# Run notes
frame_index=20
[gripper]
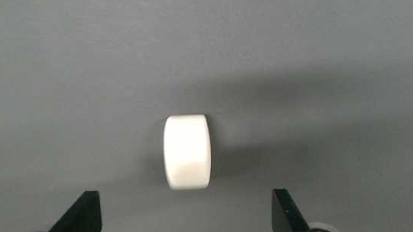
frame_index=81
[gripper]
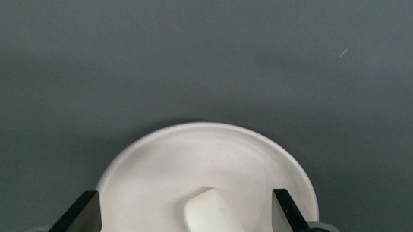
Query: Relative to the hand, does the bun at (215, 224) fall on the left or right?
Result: right
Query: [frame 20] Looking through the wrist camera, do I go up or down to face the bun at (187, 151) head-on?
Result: up
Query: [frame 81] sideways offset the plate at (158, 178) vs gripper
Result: 3.3 centimeters to the left
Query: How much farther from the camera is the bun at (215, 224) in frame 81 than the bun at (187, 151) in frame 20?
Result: 5.1 centimeters
